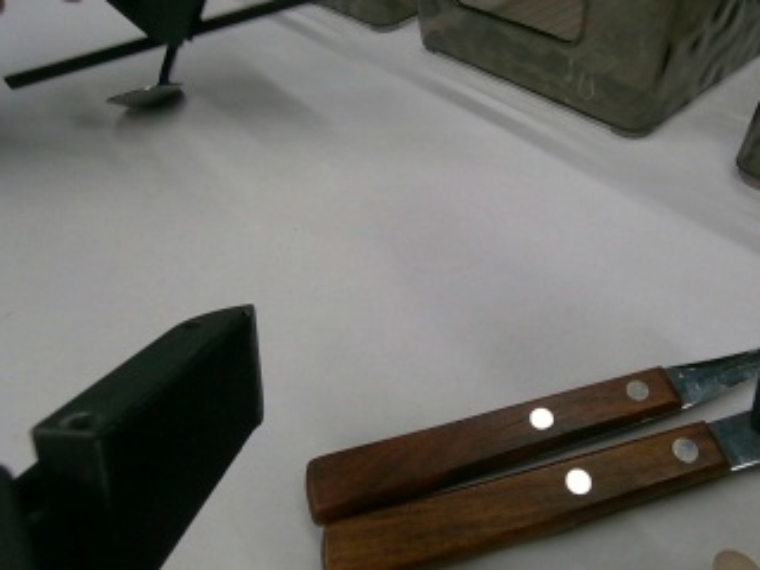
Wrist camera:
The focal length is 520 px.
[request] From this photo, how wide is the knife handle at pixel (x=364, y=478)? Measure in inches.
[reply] approx. 0.5 in
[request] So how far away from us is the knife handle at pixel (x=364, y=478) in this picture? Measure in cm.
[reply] approx. 12.4 cm
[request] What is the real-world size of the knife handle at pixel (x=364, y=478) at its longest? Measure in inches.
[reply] approx. 3.8 in
